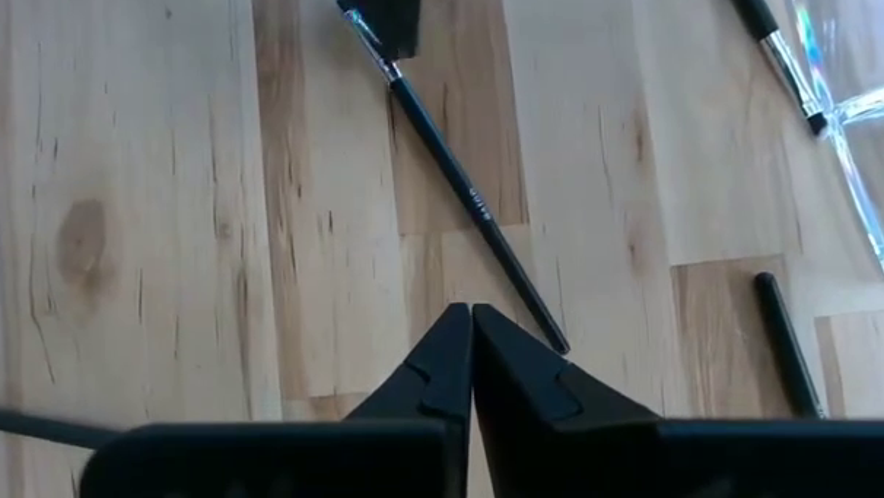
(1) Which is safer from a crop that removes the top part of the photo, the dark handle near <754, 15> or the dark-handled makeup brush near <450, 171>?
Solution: the dark-handled makeup brush
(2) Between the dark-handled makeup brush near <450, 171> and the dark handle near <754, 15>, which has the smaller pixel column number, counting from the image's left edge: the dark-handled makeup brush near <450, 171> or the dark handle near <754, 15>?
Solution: the dark-handled makeup brush
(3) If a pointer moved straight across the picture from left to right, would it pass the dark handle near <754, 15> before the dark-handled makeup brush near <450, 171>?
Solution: no
